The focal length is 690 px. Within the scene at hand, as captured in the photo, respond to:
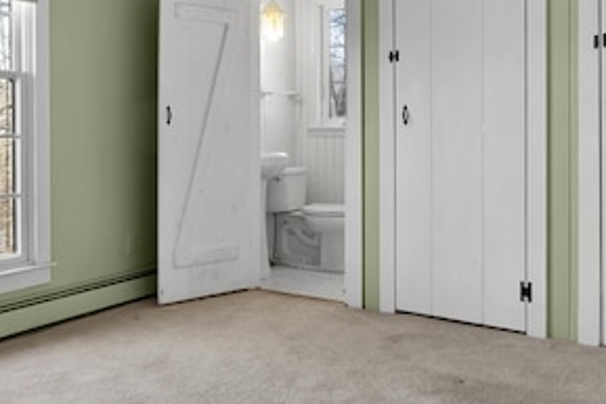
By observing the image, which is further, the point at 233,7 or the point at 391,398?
the point at 233,7

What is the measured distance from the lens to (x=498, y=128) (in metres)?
3.75

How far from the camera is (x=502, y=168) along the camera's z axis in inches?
148

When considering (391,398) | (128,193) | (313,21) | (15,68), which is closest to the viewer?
(391,398)

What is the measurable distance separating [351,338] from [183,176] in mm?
1423

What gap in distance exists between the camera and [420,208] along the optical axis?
13.2ft

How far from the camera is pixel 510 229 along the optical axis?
3.77m

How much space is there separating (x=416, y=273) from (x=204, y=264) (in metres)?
1.31

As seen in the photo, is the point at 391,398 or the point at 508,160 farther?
the point at 508,160

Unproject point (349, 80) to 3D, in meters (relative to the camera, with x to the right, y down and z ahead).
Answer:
(0.27, -0.74, 4.16)

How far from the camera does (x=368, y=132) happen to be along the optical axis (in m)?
4.15

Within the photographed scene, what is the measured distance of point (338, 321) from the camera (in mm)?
3979

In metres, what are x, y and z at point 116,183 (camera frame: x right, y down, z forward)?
(-1.15, -0.12, 4.15)

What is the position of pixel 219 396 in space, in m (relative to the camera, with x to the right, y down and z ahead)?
(-0.35, 0.78, 2.85)

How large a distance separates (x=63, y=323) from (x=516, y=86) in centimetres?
276

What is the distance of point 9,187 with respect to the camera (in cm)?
354

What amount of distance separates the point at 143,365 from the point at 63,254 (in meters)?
0.99

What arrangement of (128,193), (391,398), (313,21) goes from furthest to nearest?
(313,21) → (128,193) → (391,398)

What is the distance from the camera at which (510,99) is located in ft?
12.1

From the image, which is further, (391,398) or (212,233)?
(212,233)

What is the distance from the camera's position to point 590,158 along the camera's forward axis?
11.6ft

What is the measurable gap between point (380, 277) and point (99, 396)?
190 cm

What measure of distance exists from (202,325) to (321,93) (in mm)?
2793
